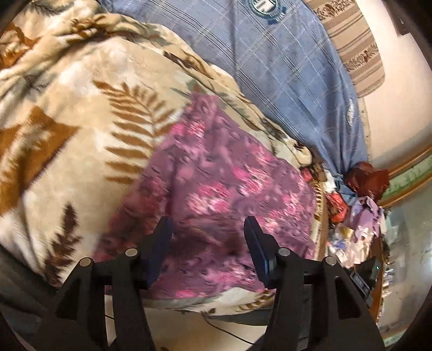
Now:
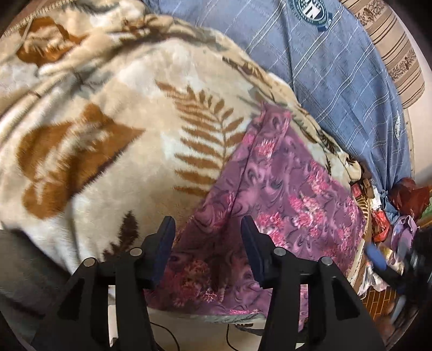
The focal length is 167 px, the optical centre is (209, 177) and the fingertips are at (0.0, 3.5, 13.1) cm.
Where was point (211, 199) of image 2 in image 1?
[138, 186]
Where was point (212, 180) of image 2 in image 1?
[140, 169]
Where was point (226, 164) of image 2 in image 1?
[154, 153]
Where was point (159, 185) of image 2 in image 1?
[92, 177]
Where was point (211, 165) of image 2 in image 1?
[139, 155]
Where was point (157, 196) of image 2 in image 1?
[91, 186]
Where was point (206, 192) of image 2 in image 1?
[133, 180]
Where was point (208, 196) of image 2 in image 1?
[135, 183]
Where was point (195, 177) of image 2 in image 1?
[124, 167]
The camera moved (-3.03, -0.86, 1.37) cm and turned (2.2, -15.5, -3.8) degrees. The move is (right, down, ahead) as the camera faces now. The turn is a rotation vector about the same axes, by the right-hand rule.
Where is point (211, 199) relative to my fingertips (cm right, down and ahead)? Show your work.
Match in image 1: (138, 186)
Lens distortion: too large to triangulate
Estimated depth ≈ 16.6 cm
Right of the camera ≈ 0.3 cm
Down from the camera ≈ 2.3 cm
From the fingertips = (right, down, depth) - fingertips = (0.3, 2.3, 16.6) - (0.0, 3.5, 13.1) = (0.3, -1.2, 3.5) cm
Between the fingers? no
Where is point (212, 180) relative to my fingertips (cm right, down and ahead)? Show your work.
Match in image 1: (140, 169)
Lens distortion: too large to triangulate
Estimated depth ≈ 18.1 cm
Right of the camera = (x - centre x) · depth / focal length = (212 - 209) · 18.1 / 167 = 0.3 cm
Down from the camera = (y - centre y) · depth / focal length = (180 - 177) · 18.1 / 167 = 0.3 cm
From the fingertips = (right, down, depth) - fingertips = (0.3, 0.3, 18.1) - (0.0, 3.5, 13.1) = (0.3, -3.2, 5.0) cm
Between the fingers? no
